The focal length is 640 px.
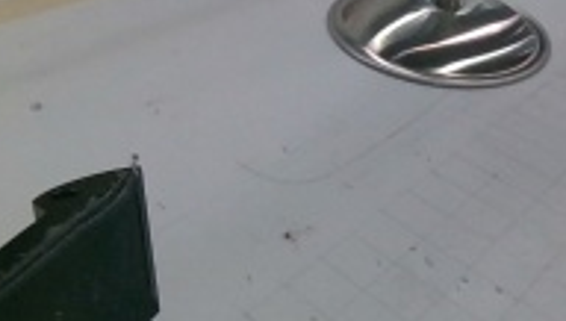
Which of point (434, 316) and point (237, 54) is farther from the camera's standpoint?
point (237, 54)

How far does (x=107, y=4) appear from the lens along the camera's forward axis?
17.28 inches

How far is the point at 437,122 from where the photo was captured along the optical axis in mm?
339

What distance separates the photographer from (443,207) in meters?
0.287

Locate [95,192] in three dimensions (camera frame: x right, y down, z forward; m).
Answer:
(-0.022, 0.004, 0.083)

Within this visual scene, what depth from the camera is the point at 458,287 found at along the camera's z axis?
0.823ft

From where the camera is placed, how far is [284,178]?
0.303 metres

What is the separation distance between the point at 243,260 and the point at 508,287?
108 mm

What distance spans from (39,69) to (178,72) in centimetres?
7.3

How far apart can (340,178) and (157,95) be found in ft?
0.377

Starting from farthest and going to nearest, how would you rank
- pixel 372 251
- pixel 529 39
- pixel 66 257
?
pixel 529 39 → pixel 372 251 → pixel 66 257

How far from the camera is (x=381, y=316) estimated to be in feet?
0.788

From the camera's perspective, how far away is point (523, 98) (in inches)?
14.17

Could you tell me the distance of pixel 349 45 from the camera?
39.5cm

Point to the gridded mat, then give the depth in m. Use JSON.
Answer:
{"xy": [384, 295], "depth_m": 0.248}

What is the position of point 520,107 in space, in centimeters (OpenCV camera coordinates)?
(13.7, -3.1, 35.3)

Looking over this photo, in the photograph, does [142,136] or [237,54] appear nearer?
[142,136]

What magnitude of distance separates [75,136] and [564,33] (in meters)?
0.322
